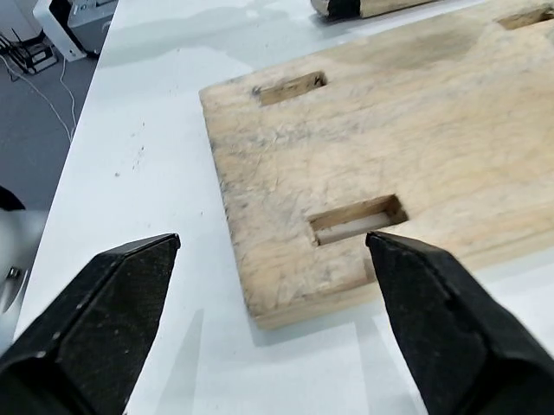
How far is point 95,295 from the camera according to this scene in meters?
0.073
